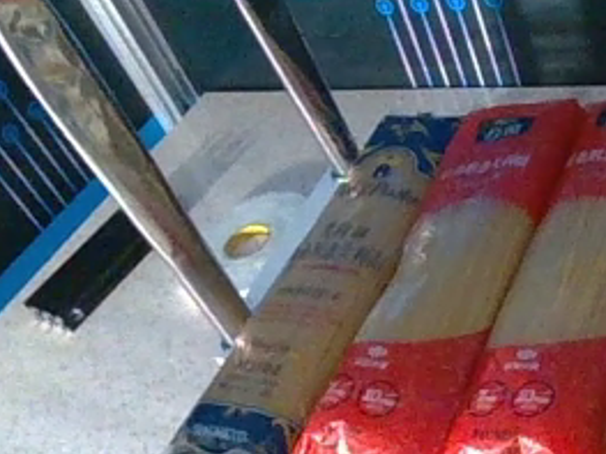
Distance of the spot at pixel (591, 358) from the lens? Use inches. 16.0 inches
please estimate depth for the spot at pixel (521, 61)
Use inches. 29.6 inches
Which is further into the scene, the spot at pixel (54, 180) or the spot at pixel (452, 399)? the spot at pixel (54, 180)
